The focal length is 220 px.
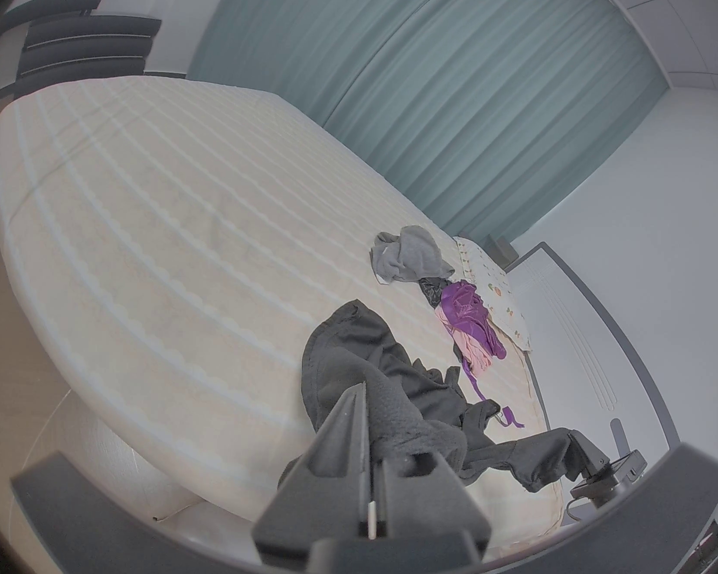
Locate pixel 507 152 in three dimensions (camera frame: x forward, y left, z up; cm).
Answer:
(119.6, -102.0, 92.5)

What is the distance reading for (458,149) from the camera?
50.49 inches

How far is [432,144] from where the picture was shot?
130.6 centimetres

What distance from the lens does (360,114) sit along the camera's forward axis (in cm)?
130.1

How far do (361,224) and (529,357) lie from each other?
3.224ft

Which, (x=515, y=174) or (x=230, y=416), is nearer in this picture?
(x=230, y=416)

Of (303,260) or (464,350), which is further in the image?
(464,350)

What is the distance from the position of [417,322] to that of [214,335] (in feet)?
1.43

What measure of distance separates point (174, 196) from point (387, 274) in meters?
0.47

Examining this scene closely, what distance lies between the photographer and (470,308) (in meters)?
0.59

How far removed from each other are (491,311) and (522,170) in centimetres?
117.6

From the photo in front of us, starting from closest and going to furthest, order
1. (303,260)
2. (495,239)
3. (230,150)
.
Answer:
(303,260) → (230,150) → (495,239)

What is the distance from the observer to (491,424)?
46.2cm

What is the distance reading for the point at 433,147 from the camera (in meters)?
1.32

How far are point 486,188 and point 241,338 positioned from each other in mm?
1743

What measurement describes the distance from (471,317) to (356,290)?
35.2cm

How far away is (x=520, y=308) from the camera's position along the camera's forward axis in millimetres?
1095

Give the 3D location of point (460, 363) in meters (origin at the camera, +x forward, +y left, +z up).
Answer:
(0.550, -0.269, -0.208)

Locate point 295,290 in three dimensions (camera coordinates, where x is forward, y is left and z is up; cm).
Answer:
(37.2, 10.7, -0.6)

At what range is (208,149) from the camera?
0.42m

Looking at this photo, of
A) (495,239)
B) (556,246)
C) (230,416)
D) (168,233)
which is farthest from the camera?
(495,239)

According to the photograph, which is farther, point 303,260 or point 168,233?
point 303,260

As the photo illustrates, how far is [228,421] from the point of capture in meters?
0.21
